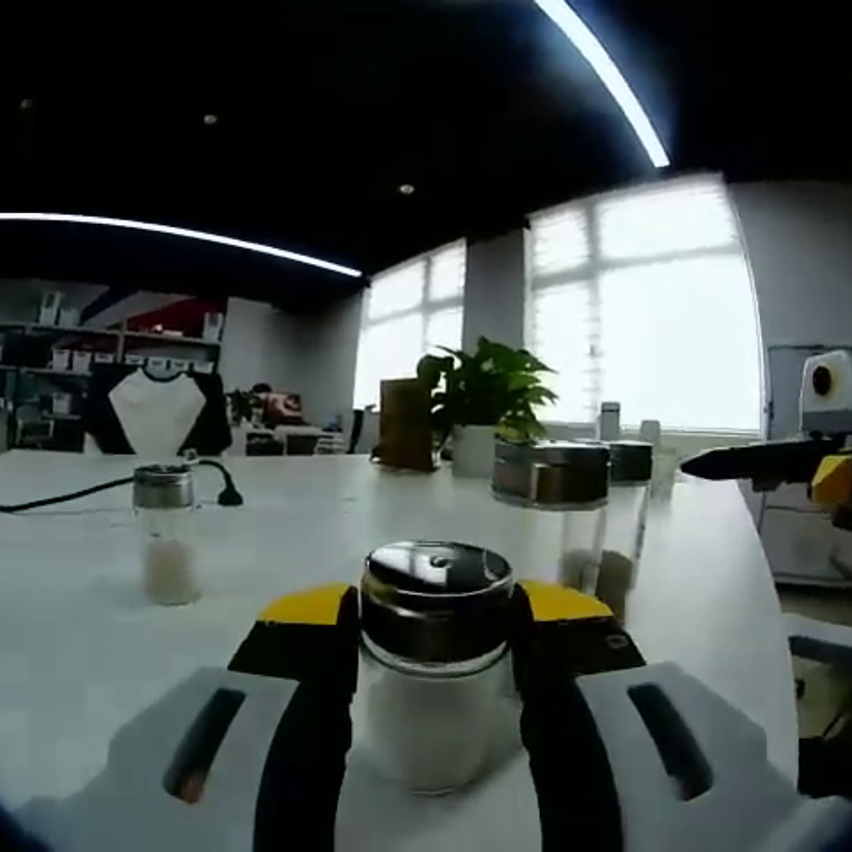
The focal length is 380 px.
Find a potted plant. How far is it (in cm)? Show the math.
Location: (487, 389)
Endpoints: (431, 422), (547, 388)
Apparent size = sqrt((547 - 431)^2 + (422 - 388)^2) = 121 px
Real size: about 31.5 cm
Distance = focal length * real size / apparent size = 380 * 31.5 / 121 = 98.9 cm
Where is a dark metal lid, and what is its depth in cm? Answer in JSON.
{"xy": [432, 595], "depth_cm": 9.7}
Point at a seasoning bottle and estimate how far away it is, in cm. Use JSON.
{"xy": [164, 487], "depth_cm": 18.6}
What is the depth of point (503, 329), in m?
2.933
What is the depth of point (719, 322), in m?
1.772
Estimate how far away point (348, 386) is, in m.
4.492
